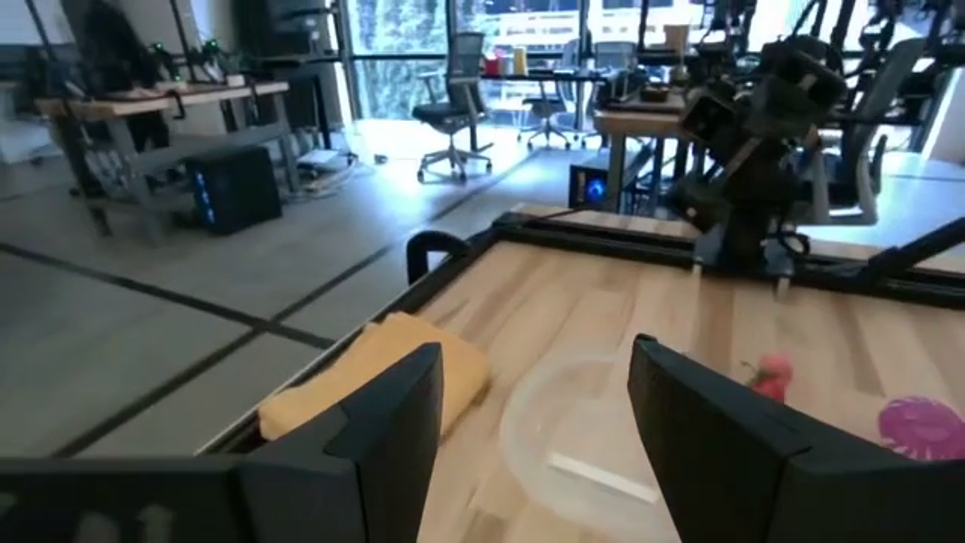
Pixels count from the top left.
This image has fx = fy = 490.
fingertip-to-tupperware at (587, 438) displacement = 7.3 centimeters right / 21.2 centimeters down / 24.3 centimeters forward.
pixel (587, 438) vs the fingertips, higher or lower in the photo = Lower.
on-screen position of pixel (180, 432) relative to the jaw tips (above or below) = Below.
